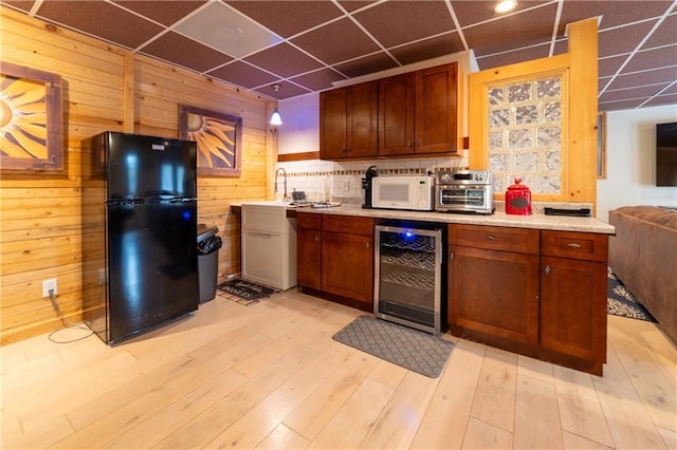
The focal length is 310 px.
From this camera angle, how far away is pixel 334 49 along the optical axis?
2.79 meters

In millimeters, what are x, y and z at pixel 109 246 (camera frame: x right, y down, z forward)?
(-1664, 158, 2244)

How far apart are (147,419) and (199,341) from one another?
0.80m

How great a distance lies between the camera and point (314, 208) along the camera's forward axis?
3.18 meters

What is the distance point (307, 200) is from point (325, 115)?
112 cm

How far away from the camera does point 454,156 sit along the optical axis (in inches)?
117

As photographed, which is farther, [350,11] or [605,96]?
[605,96]

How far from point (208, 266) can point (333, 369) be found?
178cm

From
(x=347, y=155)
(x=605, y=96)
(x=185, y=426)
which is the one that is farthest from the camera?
(x=605, y=96)

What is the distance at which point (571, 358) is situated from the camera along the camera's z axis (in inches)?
79.7

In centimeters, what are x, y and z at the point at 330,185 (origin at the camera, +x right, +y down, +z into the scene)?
(-10, -50, 390)

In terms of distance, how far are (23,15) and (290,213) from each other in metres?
2.52

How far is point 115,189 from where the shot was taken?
88.2 inches

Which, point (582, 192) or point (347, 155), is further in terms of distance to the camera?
point (347, 155)

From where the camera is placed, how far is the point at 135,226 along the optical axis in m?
2.35

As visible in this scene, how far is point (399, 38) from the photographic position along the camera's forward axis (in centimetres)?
260

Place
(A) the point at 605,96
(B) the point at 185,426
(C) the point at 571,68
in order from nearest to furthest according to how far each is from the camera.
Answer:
1. (B) the point at 185,426
2. (C) the point at 571,68
3. (A) the point at 605,96

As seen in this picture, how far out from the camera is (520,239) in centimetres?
208

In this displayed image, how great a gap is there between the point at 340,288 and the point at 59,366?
83.1 inches

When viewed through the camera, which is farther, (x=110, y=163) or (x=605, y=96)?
(x=605, y=96)

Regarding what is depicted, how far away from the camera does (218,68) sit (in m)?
3.26

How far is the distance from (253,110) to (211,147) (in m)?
0.85

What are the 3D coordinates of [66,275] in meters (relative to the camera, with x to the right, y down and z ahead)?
(-2.27, 0.42, 2.58)
